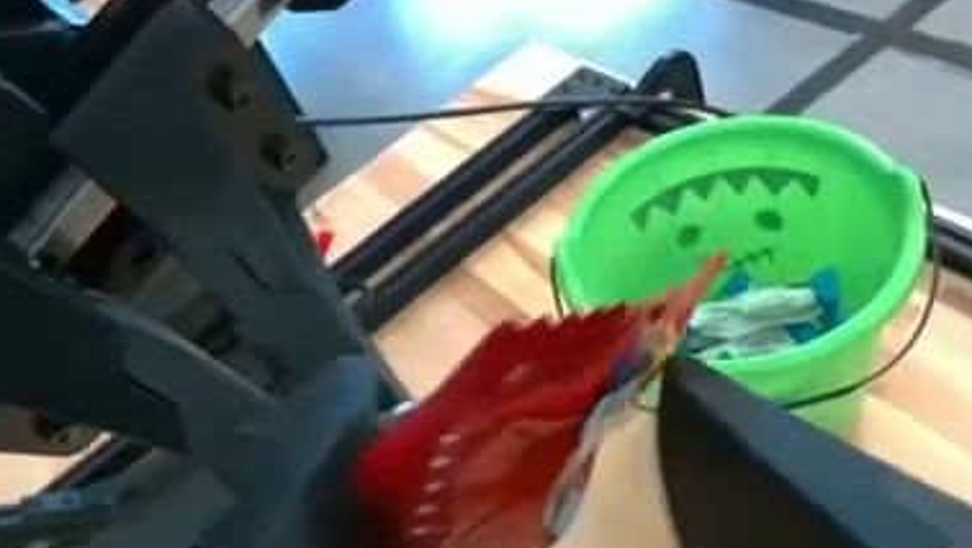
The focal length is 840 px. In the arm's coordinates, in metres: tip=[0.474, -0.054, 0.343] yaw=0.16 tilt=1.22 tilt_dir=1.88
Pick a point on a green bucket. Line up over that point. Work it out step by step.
Green bucket: pixel (749, 268)
Where the gripper would land: below the picture
Error right in the picture ~ 0.055 m
Error up in the picture ~ 0.294 m
Picture right, in the arm's axes = (cos(yaw), sin(yaw)) = (cos(0.16), sin(0.16)) = (0.987, 0.159)
Picture up, in the arm's axes = (-sin(yaw), cos(yaw)) = (-0.159, 0.987)
Move = error right * picture right + error up * picture up = 0.055 * (0.987, 0.159) + 0.294 * (-0.159, 0.987) = (0.008, 0.299) m
Goal = tip + move = (0.474, -0.054) + (0.008, 0.299) = (0.482, 0.245) m
Length of the move = sqrt(0.008**2 + 0.299**2) = 0.299 m
Lined up already (within 0.02 m)? 0.299 >= 0.02, so no
